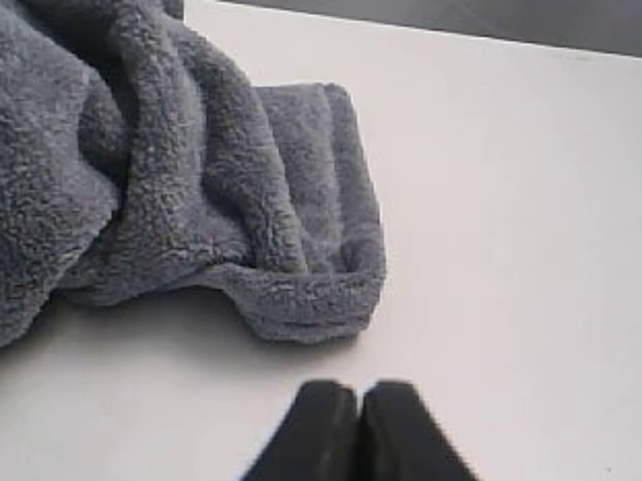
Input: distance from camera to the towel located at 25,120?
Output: 34.5 cm
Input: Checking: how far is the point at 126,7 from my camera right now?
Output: 39.7 cm
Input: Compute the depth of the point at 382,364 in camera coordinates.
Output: 40.2 cm
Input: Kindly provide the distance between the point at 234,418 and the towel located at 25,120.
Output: 12.7 cm
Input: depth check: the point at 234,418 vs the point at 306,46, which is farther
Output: the point at 306,46
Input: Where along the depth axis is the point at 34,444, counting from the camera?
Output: 34.8 cm
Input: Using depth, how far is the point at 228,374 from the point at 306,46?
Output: 31.1 cm
